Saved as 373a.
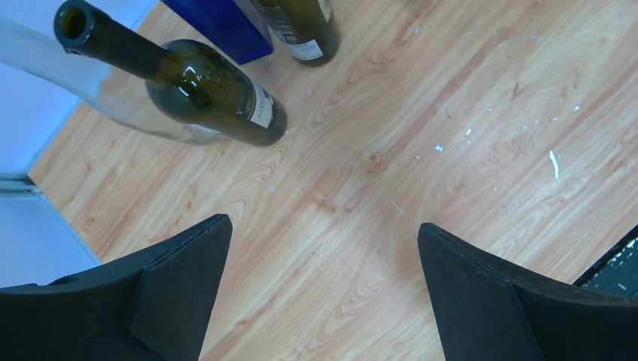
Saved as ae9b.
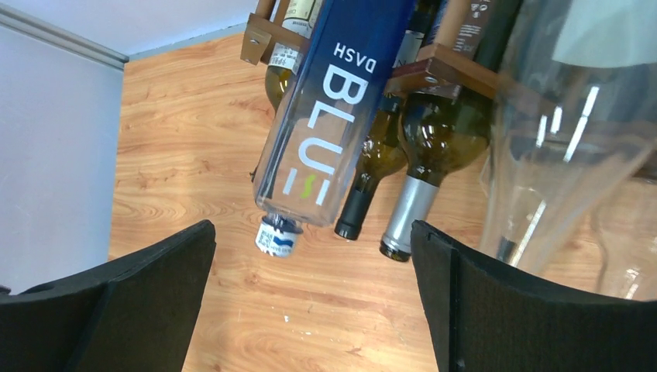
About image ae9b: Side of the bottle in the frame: right.
